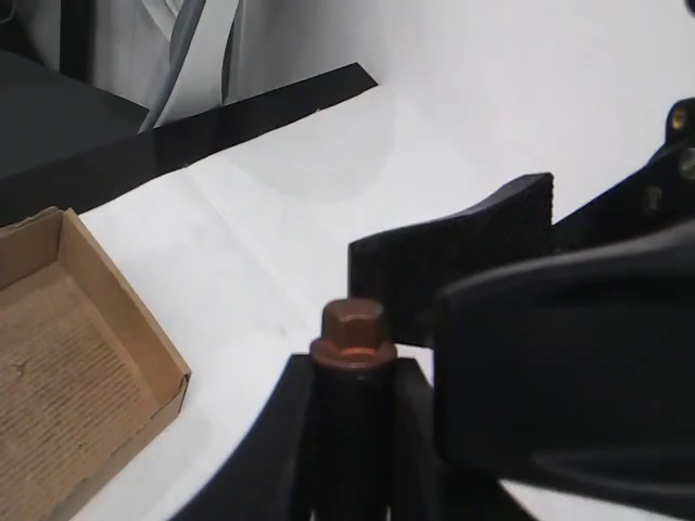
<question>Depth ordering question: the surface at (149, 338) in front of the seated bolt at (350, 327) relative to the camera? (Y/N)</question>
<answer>N</answer>
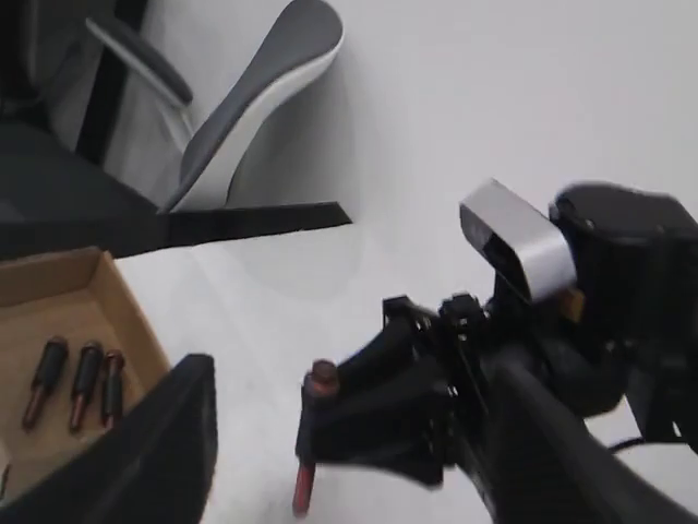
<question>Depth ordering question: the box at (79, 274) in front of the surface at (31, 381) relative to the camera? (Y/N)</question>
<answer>N</answer>
